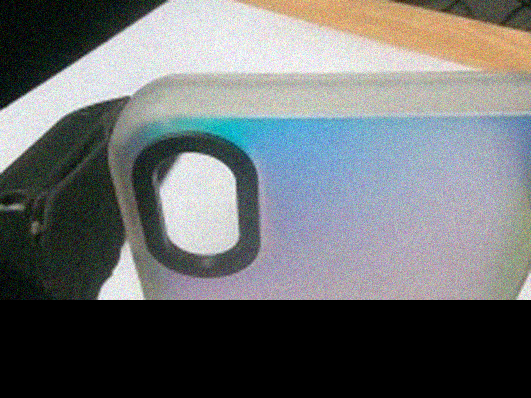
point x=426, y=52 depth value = 49cm
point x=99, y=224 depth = 8cm
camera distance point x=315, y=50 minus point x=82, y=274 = 41cm
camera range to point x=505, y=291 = 9cm
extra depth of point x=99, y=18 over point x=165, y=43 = 66cm
